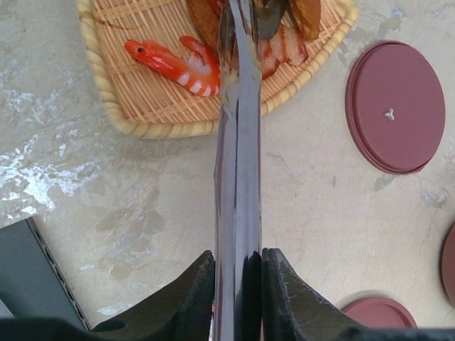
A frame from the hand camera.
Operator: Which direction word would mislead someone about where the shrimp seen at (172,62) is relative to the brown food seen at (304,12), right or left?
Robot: right
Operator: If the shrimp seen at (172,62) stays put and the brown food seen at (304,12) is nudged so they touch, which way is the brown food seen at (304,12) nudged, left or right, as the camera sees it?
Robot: left
